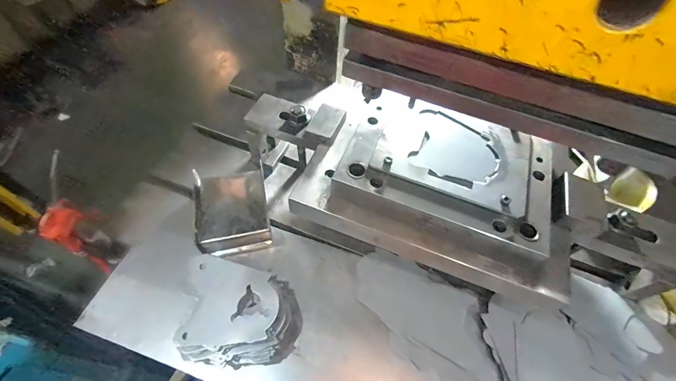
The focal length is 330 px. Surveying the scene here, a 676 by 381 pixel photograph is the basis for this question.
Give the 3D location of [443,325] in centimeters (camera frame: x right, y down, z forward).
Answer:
(18.1, 23.1, 56.3)

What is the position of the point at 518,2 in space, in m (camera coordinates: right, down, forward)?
(0.084, -0.088, 0.153)

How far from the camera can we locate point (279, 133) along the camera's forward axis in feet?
2.029

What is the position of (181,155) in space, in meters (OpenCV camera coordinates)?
(-0.443, -0.098, 0.926)

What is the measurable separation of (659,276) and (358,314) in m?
0.506

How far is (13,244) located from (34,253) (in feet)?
0.669

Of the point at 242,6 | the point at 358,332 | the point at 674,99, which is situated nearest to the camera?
the point at 674,99

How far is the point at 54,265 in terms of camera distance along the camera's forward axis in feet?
4.504

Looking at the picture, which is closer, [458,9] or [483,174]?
[458,9]

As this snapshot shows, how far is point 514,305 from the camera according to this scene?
1.873 ft

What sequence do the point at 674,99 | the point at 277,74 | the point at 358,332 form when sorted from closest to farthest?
1. the point at 674,99
2. the point at 358,332
3. the point at 277,74

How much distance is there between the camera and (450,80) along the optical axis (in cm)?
32.1

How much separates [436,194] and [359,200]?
0.376 feet

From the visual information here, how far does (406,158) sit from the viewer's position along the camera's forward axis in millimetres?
514

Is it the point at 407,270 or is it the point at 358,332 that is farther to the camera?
the point at 407,270

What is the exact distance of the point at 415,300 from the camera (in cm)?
58.2

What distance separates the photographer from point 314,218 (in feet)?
1.804

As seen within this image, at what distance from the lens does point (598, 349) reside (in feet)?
1.821

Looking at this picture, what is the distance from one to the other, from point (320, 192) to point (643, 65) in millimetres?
425

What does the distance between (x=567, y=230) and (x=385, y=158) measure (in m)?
0.311

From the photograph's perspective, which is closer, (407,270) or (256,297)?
(256,297)

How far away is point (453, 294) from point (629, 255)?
278mm

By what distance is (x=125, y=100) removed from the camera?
0.810 meters
